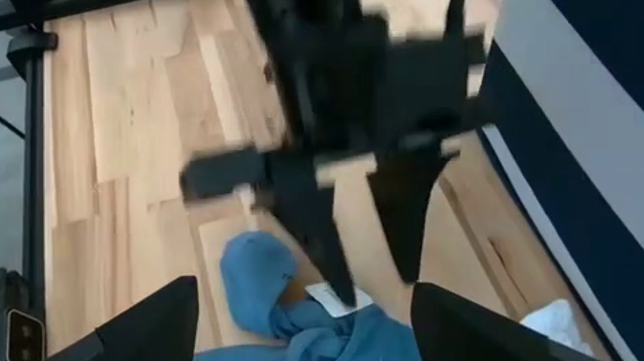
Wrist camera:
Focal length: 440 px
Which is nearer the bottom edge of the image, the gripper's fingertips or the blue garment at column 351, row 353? The blue garment at column 351, row 353.
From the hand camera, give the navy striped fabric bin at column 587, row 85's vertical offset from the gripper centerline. Up 4.1 cm.
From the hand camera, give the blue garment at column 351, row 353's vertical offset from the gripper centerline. Down 13.0 cm.
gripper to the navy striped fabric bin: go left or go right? Right.
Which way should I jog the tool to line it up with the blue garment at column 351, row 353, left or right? Right.
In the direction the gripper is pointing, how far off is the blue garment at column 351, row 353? 15.0 cm.
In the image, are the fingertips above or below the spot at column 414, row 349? Above.
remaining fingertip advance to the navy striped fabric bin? 18.4 cm.
